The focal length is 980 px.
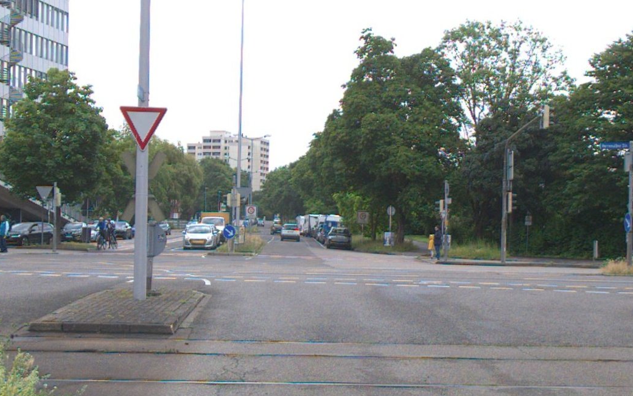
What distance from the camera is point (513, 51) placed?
6842cm

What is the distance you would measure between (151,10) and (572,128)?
1746 inches

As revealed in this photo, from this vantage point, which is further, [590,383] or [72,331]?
[72,331]

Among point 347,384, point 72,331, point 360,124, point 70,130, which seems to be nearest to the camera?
point 347,384

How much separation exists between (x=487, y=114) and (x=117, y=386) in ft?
198

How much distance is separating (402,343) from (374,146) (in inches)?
2075

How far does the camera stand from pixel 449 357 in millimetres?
11737

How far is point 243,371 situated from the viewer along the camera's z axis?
10298 millimetres

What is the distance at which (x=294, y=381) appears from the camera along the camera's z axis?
31.8 feet

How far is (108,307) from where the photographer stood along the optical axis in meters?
15.5

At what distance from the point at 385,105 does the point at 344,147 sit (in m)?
5.47

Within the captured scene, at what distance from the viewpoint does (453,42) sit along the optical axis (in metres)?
68.3

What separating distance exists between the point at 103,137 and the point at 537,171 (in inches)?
1065

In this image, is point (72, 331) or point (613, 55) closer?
point (72, 331)

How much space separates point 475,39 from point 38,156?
31171 mm

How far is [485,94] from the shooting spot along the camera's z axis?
6777 cm

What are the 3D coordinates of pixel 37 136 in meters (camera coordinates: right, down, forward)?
(-14.14, -3.00, 49.37)

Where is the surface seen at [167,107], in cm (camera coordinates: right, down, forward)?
(-260, -151, 1716)

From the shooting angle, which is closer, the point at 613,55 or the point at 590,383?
the point at 590,383

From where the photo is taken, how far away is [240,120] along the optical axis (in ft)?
173

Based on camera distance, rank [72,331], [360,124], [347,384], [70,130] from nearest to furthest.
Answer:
[347,384]
[72,331]
[70,130]
[360,124]

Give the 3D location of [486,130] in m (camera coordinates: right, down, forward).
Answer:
(10.85, -4.14, 63.48)

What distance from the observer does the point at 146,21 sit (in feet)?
56.5
